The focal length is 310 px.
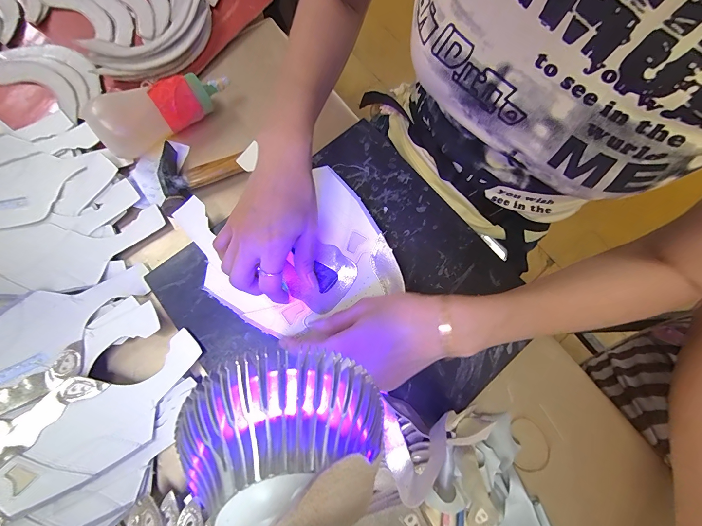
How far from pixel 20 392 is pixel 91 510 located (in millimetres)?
124

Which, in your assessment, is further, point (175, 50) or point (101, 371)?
point (175, 50)

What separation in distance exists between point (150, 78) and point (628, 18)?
0.47 meters

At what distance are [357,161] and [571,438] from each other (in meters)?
0.37

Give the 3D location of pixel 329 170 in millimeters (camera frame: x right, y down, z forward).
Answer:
(-24, -103, 343)

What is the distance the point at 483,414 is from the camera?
0.31 m

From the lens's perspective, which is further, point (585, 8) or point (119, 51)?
point (119, 51)

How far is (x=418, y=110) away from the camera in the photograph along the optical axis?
1.216ft

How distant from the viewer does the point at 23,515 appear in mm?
250

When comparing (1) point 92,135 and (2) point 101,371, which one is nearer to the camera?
(2) point 101,371

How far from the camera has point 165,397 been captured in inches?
11.88

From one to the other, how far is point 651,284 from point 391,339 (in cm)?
20.7

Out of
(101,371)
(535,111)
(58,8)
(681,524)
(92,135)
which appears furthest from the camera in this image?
(58,8)

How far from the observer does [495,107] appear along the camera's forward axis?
0.21 m

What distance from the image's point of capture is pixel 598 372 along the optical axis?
452mm

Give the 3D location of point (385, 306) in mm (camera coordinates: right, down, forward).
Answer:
(27, 34, 242)

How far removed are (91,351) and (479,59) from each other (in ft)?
1.38

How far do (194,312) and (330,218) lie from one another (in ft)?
0.56

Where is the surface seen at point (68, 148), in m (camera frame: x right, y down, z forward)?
(-0.340, -0.138, 0.370)

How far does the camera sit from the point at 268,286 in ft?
0.88

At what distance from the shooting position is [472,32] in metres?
0.20

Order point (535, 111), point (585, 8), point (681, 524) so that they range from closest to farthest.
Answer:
point (585, 8) < point (535, 111) < point (681, 524)

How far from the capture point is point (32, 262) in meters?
0.32
